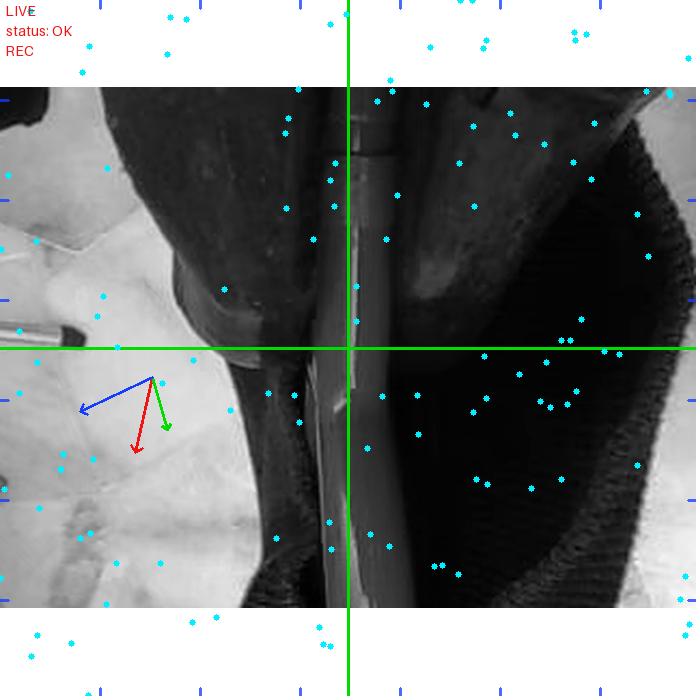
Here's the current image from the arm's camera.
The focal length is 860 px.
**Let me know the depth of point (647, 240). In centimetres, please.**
8.0

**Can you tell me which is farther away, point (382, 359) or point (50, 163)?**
point (50, 163)

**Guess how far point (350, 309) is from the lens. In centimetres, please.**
7.6

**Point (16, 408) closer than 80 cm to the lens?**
no

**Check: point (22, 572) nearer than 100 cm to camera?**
no

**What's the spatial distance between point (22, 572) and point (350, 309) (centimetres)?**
135.5

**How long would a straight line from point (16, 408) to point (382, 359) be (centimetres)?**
121.4

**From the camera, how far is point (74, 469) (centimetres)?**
118.1

